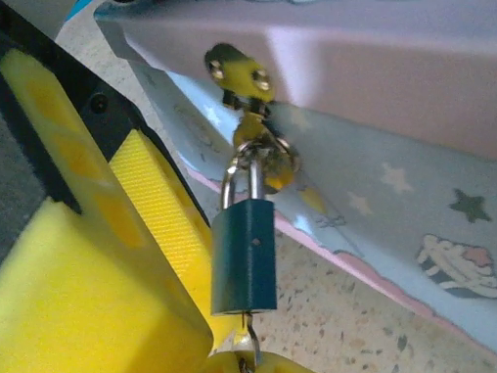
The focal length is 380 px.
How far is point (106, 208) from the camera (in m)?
0.059
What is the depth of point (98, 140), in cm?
11.2
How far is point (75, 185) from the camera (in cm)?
5.5
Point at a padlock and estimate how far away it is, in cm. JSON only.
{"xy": [243, 229], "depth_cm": 8.4}
